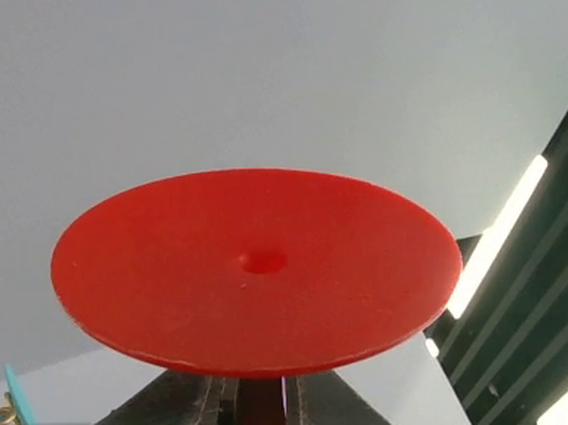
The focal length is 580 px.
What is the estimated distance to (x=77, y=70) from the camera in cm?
61.5

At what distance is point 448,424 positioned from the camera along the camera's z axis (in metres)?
0.968

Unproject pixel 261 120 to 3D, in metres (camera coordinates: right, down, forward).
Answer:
(-0.028, -0.117, 0.760)

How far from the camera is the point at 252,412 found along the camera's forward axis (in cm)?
9.0

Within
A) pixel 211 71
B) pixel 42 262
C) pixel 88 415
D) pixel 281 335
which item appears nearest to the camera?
pixel 281 335

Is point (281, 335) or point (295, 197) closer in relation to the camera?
point (281, 335)

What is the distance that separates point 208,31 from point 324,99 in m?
0.194

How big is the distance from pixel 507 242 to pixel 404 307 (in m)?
2.762

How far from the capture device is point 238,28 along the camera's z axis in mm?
652

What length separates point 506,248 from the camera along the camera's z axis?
2.679 m

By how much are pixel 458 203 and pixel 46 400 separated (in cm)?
80.2

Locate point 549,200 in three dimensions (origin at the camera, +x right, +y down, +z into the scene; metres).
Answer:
(1.107, -0.048, 2.406)

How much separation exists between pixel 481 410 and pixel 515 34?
9.089 ft

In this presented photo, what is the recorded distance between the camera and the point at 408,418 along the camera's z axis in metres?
0.966

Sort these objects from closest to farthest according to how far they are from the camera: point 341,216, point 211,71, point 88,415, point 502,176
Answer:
1. point 341,216
2. point 211,71
3. point 88,415
4. point 502,176

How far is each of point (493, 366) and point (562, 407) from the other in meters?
0.437

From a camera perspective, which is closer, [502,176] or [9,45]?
[9,45]

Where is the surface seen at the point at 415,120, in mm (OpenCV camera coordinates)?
(196, -135, 873)

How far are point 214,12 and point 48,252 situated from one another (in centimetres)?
39.0

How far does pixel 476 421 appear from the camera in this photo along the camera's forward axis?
3.185 metres

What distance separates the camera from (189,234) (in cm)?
11.1

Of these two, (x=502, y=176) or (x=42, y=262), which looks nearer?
(x=42, y=262)

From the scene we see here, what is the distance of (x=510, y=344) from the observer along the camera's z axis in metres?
2.730
